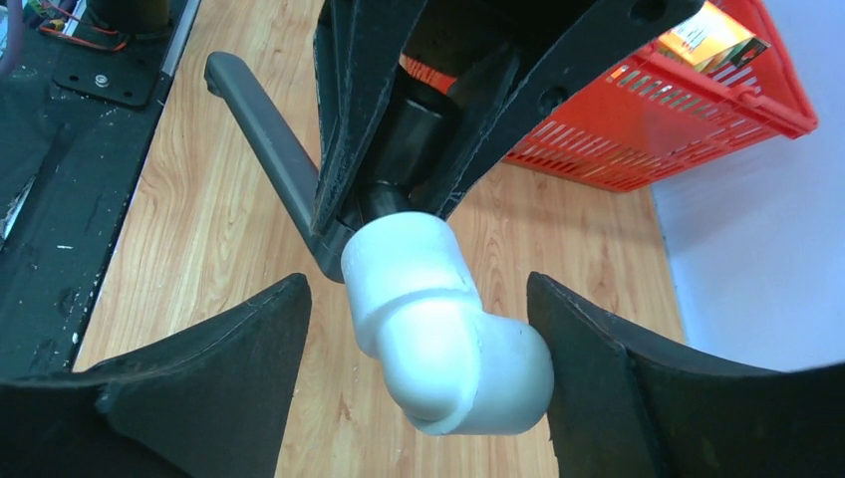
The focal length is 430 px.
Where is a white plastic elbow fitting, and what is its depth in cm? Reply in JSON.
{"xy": [464, 358], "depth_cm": 10.0}
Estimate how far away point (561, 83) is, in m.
0.12
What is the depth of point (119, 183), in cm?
35.9
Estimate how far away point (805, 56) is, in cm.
58.0
